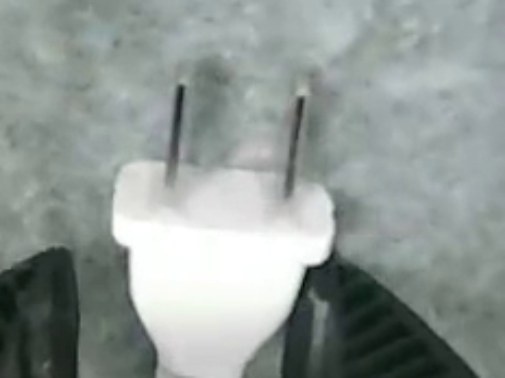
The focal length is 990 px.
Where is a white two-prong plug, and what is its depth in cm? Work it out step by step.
Pixel: (225, 242)
Opposite edges: (129, 285), (331, 243)
Apparent size = sqrt((331 - 129)**2 + (285 - 243)**2) = 206 px
Real size ~ 2.4 cm
Depth = focal length * real size / apparent size = 990 * 2.4 / 206 = 11.5 cm
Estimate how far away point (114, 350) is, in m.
0.132
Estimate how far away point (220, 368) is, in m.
0.121
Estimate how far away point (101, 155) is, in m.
0.119
